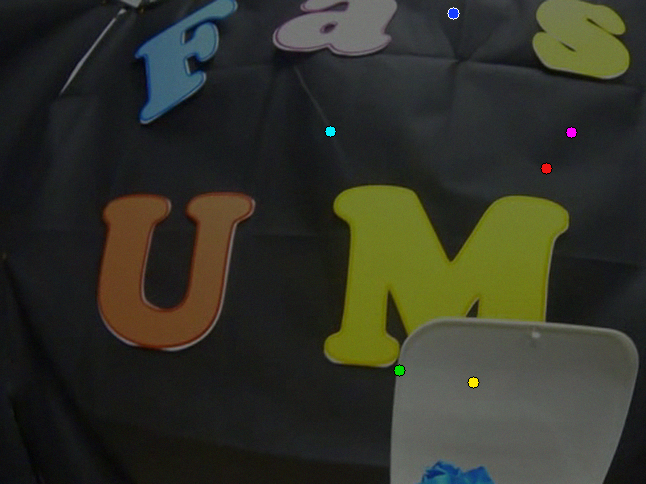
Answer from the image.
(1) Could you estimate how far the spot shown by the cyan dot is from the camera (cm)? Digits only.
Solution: 73.1
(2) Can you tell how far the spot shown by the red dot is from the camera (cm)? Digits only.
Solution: 62.5
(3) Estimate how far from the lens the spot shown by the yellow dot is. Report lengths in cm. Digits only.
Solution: 26.6
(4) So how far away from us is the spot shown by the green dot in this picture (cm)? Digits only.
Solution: 27.9
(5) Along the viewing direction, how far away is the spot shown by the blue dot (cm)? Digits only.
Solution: 75.5
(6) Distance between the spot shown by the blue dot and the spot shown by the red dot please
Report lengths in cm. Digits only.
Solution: 45.7
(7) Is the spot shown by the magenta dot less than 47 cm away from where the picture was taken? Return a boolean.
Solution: false
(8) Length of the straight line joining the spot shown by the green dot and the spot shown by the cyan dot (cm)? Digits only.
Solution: 55.8
